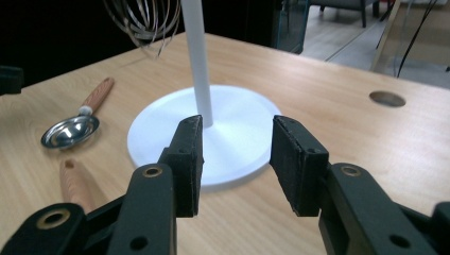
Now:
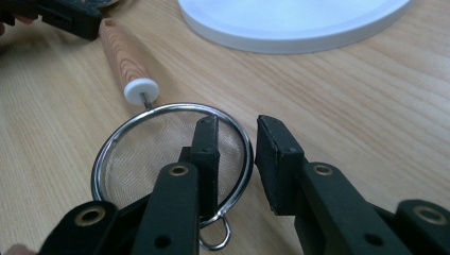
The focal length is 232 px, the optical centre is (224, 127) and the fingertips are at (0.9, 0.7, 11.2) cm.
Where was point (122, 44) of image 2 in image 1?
[77, 187]
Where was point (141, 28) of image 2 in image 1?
[96, 164]
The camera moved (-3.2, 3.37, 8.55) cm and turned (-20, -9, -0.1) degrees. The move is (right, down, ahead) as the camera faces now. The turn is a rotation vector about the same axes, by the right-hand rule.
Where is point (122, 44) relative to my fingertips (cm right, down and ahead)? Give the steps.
Match in image 1: (77, 187)
Lens distortion: small
With the camera's turn undone = (77, 187) rotated by (20, 9, 0.1) degrees = (127, 103)
Disparity in y = 103 - 44 = 59 px
Pixels from centre = 103 - 127 = -24 px
Depth = (focal length * move down - pixels from centre * move ahead) / disparity = (232 * 3.37 - (-24) * 8.55) / 59 = (781.84 - (-205.2)) / 59 = 987.04 / 59 = 16.7 cm
Right of the camera = (x - centre x) * depth / focal length = (122 - 224) * 16.7 / 232 = -7.3 cm
Down from the camera = (y - centre y) * depth / focal length = (44 - 127) * 16.7 / 232 = -6.0 cm
From the fingertips = (right, down, depth) - fingertips = (-7.3, -6.0, 16.7) - (0.9, 0.7, 11.2) = (-8.2, -6.7, 5.5) cm
Would closing now pinch that exact spot? no
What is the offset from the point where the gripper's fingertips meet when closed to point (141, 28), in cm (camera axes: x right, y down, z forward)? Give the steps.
Match in image 1: (96, 164)
Lens distortion: small
With the camera's turn undone = (96, 164) rotated by (20, 9, 0.1) degrees = (140, 82)
Disparity in y = 82 - 28 = 54 px
Pixels from centre = 82 - 127 = -45 px
Depth = (focal length * move down - pixels from centre * move ahead) / disparity = (232 * 3.37 - (-45) * 8.55) / 54 = (781.84 - (-384.75)) / 54 = 1166.59 / 54 = 21.6 cm
Right of the camera = (x - centre x) * depth / focal length = (141 - 224) * 21.6 / 232 = -7.7 cm
Down from the camera = (y - centre y) * depth / focal length = (28 - 127) * 21.6 / 232 = -9.2 cm
From the fingertips = (right, down, depth) - fingertips = (-7.7, -9.2, 21.6) - (0.9, 0.7, 11.2) = (-8.6, -9.9, 10.4) cm
Would closing now pinch that exact spot? no
